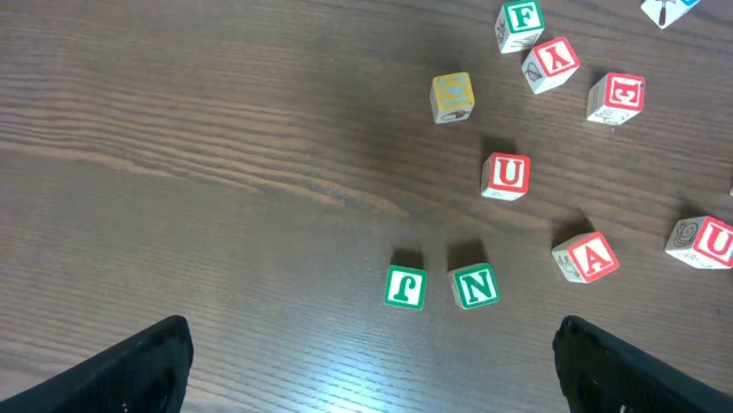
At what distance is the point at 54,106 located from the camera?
0.37 metres

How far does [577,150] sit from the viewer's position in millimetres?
326

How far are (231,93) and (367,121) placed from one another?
0.13 meters

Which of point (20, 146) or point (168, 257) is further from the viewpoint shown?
point (20, 146)

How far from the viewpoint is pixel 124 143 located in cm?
35.5

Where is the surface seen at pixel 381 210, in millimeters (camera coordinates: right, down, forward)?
(11, 3, 329)

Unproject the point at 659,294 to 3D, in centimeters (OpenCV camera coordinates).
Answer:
(23.8, 7.1, 30.2)

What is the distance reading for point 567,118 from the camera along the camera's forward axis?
331 mm

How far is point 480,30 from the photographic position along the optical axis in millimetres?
351

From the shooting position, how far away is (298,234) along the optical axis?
330 mm

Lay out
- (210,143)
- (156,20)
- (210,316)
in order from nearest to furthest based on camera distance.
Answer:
1. (210,316)
2. (210,143)
3. (156,20)

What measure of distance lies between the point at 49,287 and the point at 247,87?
25.8 cm

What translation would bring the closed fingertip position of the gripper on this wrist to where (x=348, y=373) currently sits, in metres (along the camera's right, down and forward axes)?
(-0.016, 0.104, 0.213)

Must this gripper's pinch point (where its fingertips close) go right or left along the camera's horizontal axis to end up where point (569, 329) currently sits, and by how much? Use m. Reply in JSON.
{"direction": "right", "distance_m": 0.048}

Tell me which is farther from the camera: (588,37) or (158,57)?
(158,57)

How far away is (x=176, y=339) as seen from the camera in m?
0.09

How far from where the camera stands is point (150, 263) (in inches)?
13.16

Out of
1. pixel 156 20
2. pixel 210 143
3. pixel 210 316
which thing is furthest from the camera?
pixel 156 20

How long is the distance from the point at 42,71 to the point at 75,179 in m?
0.12

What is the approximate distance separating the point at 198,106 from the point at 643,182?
410 mm

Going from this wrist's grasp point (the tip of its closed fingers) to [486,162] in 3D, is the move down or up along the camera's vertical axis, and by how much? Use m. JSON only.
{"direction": "up", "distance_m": 0.072}

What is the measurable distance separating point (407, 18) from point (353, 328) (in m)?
0.29

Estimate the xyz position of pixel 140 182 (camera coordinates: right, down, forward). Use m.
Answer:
(-0.215, -0.023, 0.348)

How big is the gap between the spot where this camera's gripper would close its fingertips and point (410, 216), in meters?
0.23

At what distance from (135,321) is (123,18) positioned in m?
0.30

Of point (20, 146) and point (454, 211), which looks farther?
point (20, 146)

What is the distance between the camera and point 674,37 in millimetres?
337
